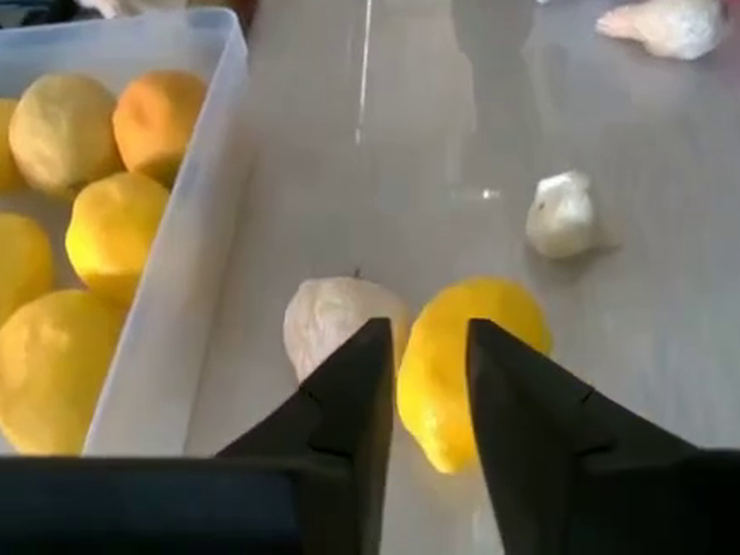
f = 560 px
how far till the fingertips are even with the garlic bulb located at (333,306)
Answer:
Around 3.2in forward.
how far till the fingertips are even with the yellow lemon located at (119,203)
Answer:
Around 4.8in forward.
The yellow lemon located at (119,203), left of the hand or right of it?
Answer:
Left!
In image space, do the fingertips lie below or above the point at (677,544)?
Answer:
The fingertips appear above the point at (677,544) in the image.
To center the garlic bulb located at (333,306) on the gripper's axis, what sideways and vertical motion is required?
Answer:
Go 1.1in to the left and 1.2in down.
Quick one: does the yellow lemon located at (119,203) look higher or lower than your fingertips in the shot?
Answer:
The yellow lemon located at (119,203) is higher in the shot.
